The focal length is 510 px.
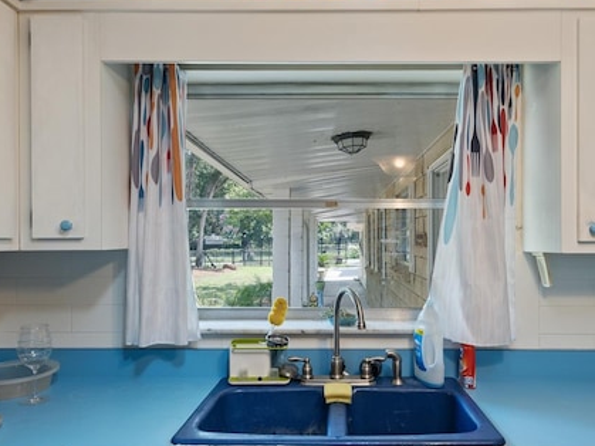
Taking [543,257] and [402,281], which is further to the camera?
[402,281]

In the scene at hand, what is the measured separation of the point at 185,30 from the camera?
5.29ft

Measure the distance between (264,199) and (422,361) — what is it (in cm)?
85

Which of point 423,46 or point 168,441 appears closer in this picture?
point 168,441

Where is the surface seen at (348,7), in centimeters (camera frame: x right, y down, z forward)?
(16, -65, 157)

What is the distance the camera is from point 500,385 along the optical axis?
1.69 meters

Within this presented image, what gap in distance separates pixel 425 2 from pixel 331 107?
0.57m

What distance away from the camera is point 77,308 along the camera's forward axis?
1.92m

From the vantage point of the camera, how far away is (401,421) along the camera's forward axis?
1651 mm

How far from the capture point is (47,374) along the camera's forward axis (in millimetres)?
1683

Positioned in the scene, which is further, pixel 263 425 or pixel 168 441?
pixel 263 425

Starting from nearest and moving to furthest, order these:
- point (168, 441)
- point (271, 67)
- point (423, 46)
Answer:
1. point (168, 441)
2. point (423, 46)
3. point (271, 67)

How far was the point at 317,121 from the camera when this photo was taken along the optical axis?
2037mm

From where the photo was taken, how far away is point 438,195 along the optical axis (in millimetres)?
1948

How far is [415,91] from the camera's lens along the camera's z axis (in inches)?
77.0

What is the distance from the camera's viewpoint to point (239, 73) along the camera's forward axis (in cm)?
192

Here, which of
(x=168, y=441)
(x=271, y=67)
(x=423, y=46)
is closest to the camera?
(x=168, y=441)

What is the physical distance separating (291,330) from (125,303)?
2.00 feet

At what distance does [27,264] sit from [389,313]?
1367 millimetres

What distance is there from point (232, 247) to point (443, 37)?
109 centimetres

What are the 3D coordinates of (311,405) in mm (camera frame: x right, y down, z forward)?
(49, 612, 1680)

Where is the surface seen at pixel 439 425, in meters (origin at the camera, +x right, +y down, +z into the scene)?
(0.47, 0.67, 1.63)

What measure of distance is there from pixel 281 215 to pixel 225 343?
542mm
